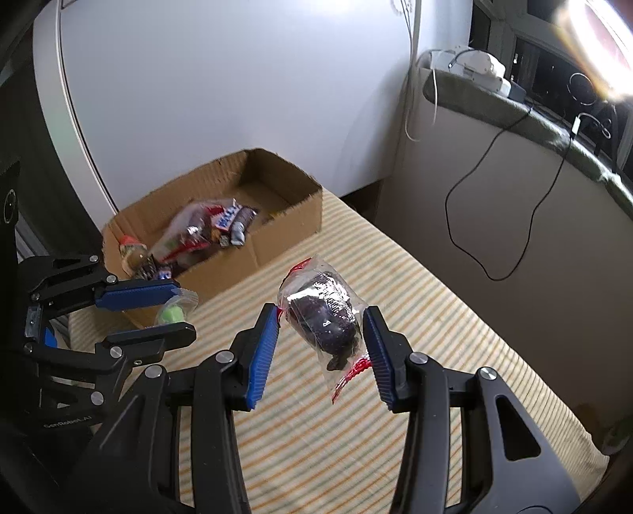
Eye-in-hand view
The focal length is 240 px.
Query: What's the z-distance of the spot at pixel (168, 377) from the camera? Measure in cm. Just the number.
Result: 6
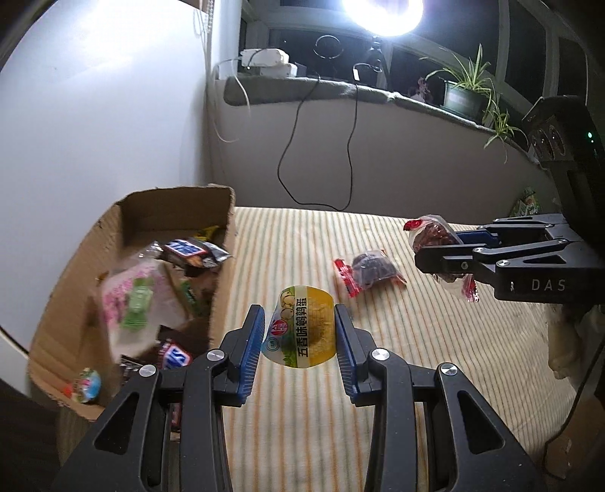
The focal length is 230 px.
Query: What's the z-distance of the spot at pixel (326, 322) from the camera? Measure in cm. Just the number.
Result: 11
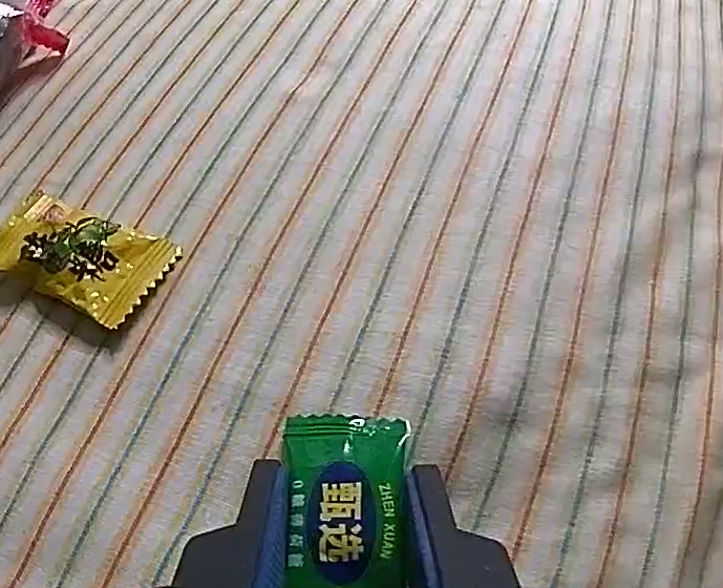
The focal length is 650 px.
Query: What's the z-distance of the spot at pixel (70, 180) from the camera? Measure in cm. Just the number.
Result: 17
